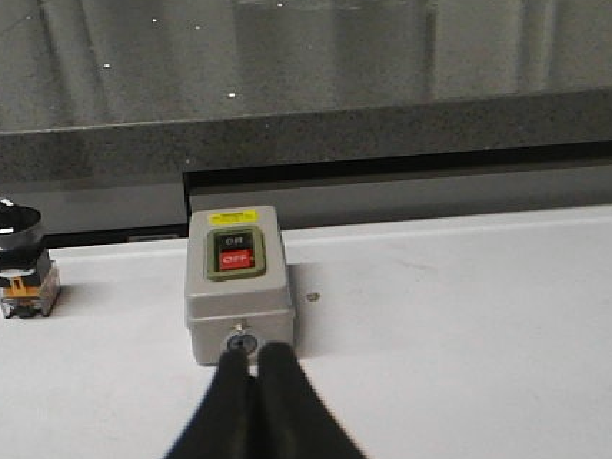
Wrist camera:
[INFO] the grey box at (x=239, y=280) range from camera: 0.382 metres
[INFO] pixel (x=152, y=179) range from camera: 0.510 metres
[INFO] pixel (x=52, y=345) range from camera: 0.418 metres
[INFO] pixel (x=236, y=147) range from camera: 0.489 metres
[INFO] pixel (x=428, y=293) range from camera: 0.453 metres
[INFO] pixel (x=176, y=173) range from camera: 0.510 metres
